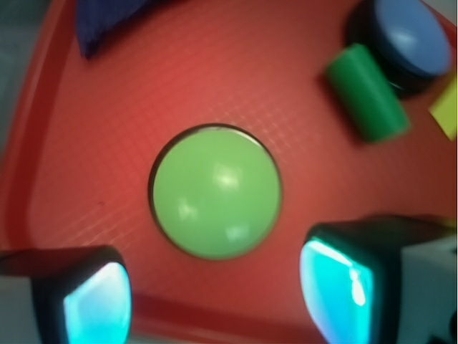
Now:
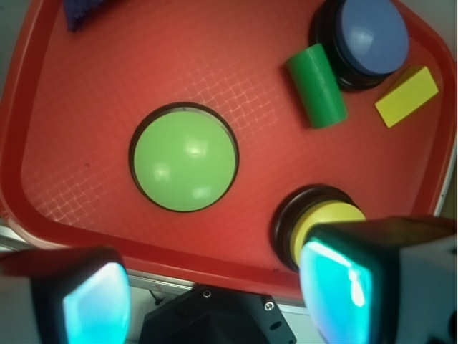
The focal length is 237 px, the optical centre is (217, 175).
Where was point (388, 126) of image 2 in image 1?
[449, 137]
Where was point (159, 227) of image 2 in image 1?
[187, 278]
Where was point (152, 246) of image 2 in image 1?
[178, 304]
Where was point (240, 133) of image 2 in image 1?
[279, 156]
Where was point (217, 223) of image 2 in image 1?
[258, 270]
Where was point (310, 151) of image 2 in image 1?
[367, 172]
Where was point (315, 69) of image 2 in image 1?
[362, 71]
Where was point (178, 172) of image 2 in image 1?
[207, 204]
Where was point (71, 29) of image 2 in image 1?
[84, 55]
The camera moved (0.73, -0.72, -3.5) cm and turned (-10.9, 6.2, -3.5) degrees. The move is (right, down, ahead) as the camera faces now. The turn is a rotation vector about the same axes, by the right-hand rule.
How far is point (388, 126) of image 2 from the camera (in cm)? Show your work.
Match in image 1: (449, 137)
Lens distortion: too large to triangulate
Estimated depth ≈ 21.5 cm
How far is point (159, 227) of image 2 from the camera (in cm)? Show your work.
Match in image 1: (187, 278)
Lens distortion: small
Corrected for the turn = (187, 278) rotated by (10.9, -6.2, 3.5) degrees = (158, 227)
Shift in x = 158 − 159 = -1 px, too small to triangulate
Estimated depth ≈ 20.1 cm
